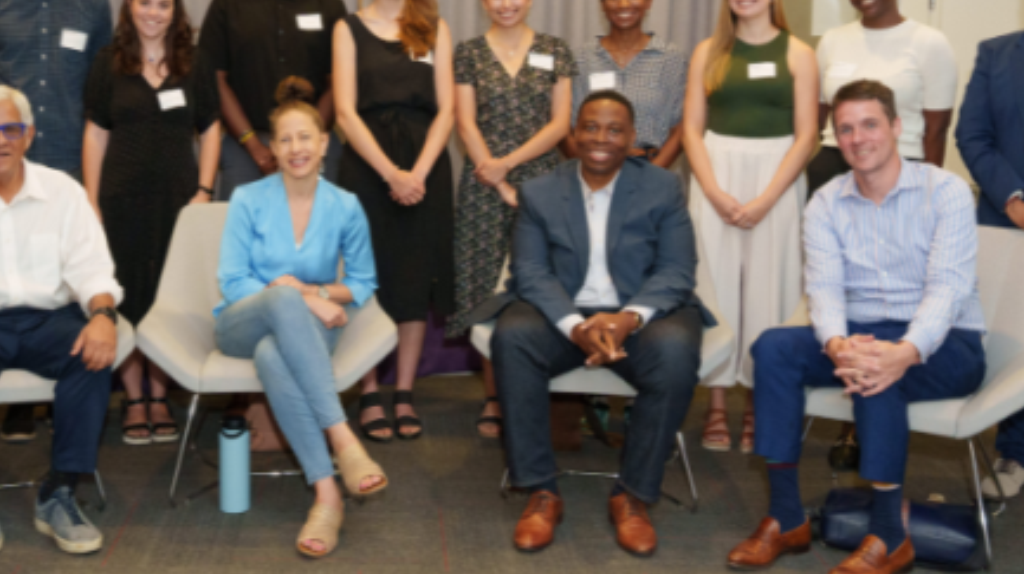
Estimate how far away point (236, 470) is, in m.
3.346
